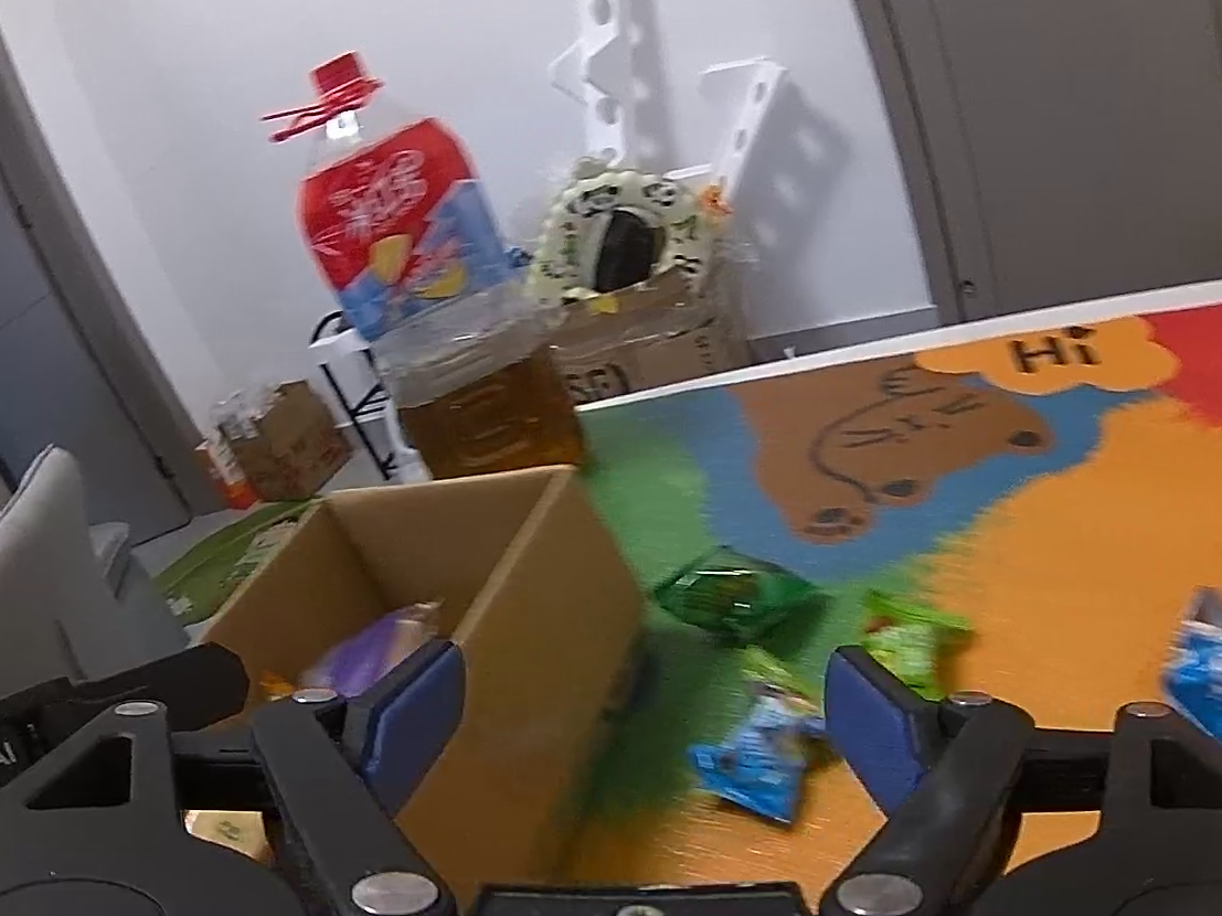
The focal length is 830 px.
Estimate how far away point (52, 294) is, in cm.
223.0
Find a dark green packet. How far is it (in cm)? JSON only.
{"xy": [735, 596], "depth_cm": 33.2}
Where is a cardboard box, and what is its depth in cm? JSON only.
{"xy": [539, 596], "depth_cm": 28.2}
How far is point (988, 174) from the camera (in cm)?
165.8
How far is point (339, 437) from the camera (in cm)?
257.9
